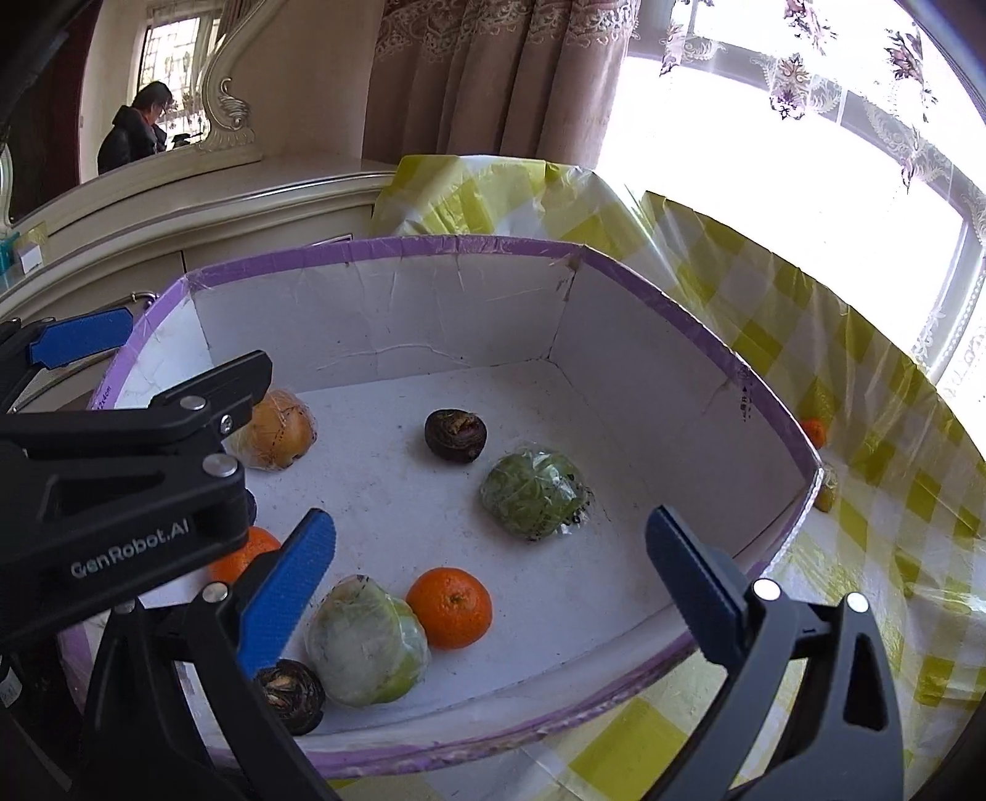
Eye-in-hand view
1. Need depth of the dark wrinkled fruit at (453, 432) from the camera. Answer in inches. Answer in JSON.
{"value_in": 9.7}
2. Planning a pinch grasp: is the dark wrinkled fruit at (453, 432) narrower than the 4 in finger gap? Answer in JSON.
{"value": true}
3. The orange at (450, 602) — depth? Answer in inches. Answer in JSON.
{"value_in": 6.1}
